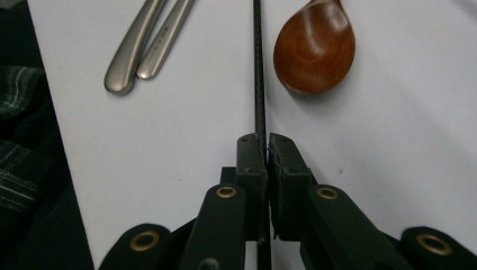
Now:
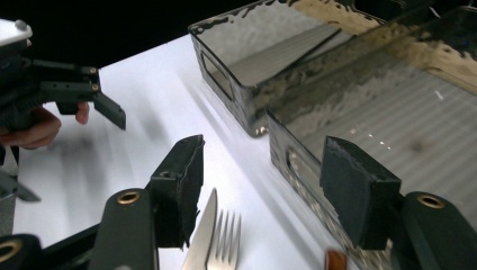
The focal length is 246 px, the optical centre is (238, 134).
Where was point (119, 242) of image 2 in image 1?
on the gripper
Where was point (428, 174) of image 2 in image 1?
out of view
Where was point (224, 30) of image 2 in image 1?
out of view
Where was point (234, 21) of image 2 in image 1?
out of view
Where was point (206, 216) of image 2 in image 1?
out of view
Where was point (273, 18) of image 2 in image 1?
out of view
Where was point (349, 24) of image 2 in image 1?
out of view
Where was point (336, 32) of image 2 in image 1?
out of view
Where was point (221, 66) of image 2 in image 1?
out of view
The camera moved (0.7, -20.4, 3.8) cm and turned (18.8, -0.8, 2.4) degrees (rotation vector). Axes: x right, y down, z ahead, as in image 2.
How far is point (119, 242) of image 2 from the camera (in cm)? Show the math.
Match in image 1: it moves with the camera, so can't triangulate
Depth ≈ 5.1 cm
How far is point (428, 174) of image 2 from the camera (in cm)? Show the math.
Match in image 1: out of view, so can't triangulate
Depth ≈ 22.3 cm
